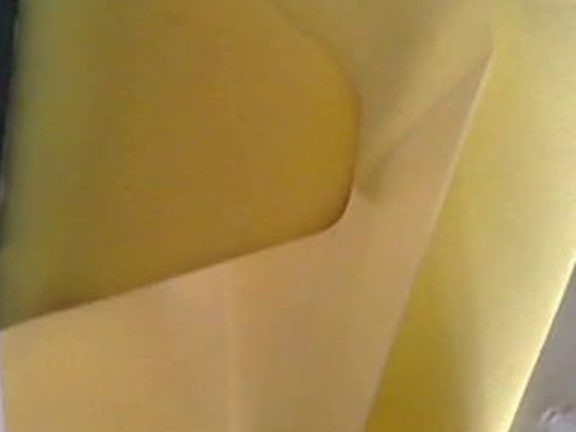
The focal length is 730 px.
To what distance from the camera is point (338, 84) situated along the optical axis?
0.073 meters

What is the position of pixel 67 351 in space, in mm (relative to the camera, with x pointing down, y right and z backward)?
(25, -40, -128)

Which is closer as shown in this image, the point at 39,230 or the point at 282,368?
the point at 39,230

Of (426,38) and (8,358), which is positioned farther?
(8,358)

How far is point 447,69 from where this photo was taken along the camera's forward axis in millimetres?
90

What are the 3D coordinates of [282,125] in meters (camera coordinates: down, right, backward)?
(-0.008, -0.001, -0.068)

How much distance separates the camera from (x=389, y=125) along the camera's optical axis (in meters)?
0.094

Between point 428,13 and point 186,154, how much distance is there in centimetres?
4.6

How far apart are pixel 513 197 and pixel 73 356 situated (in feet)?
0.267

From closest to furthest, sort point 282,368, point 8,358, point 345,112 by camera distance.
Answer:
point 345,112 → point 282,368 → point 8,358

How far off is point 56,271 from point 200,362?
0.194 feet

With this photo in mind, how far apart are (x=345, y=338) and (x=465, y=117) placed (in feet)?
0.101

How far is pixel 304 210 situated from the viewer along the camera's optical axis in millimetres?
71

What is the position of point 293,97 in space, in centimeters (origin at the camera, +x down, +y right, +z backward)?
(-1.1, 0.0, -6.9)

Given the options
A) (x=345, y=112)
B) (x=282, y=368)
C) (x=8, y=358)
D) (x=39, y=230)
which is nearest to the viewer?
(x=39, y=230)

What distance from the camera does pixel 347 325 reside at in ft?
0.309

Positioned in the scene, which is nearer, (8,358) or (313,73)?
(313,73)

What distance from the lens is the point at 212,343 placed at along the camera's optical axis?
10.7 cm

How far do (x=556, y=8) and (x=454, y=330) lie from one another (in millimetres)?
37

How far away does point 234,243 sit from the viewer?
0.065m

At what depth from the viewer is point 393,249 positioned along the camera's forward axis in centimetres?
9.2

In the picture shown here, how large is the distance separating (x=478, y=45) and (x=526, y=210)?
20mm

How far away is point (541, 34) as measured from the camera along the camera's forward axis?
85 mm
